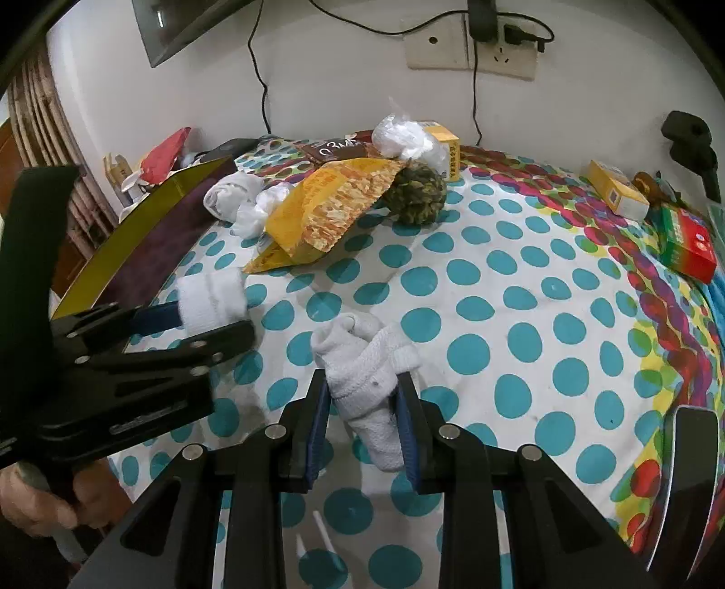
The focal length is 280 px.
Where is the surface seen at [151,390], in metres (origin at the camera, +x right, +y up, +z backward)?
(-0.074, -0.029, -0.074)

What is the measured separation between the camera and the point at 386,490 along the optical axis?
0.357 ft

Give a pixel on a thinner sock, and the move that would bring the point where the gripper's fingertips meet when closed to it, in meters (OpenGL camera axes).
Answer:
(367, 376), offset (0.001, 0.011, 0.026)

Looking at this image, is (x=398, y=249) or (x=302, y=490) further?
(x=398, y=249)

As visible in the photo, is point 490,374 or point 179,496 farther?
point 490,374

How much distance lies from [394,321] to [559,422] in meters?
0.11

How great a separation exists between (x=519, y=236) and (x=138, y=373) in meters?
0.26

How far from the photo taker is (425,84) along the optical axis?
28.1 centimetres

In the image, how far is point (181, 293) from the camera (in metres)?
0.14

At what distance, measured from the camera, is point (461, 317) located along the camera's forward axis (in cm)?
16.0

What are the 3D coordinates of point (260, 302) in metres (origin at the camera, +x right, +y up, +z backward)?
(-0.075, 0.004, -0.198)

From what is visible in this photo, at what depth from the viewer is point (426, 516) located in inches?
3.83

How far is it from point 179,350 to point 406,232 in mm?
182

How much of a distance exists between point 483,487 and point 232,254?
266mm

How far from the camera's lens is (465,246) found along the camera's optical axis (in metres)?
0.20

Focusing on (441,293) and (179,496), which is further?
(441,293)

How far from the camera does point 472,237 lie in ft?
0.66

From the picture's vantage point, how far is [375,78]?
303mm
